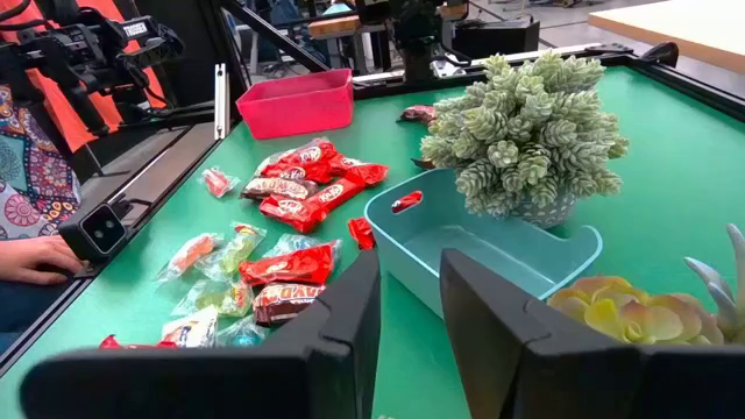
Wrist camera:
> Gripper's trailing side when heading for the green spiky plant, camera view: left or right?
left
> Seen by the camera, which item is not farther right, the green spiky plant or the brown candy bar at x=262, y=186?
the brown candy bar
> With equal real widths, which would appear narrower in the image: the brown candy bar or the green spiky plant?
the brown candy bar
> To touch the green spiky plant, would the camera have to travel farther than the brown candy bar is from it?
no
